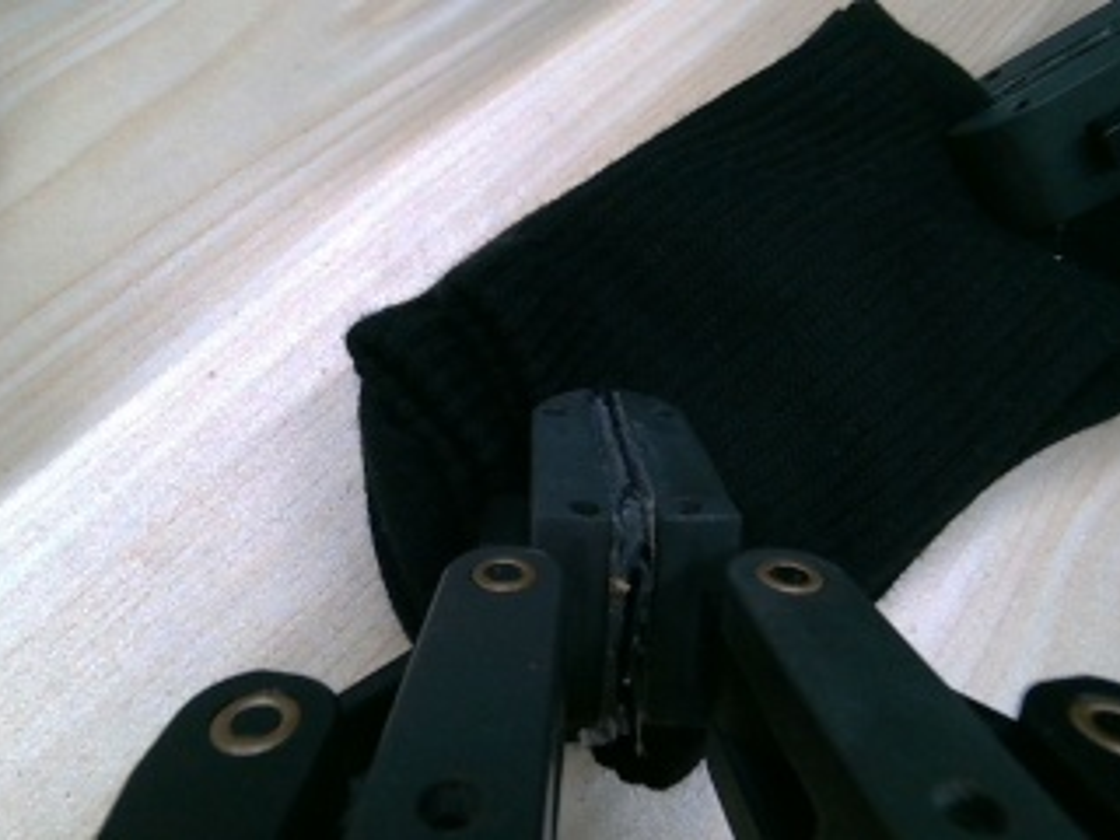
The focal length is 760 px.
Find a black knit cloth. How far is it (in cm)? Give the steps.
Pixel: (775, 278)
Opposite edges: (655, 140), (920, 548)
Span in pixels = sqrt((920 - 655)^2 + (548 - 140)^2) = 487 px
Actual span: about 7.7 cm
Distance from the camera = focal length * actual span / span in pixels = 760 * 7.7 / 487 = 12.0 cm
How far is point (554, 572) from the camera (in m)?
0.067
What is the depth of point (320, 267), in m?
0.133
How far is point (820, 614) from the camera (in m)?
0.063
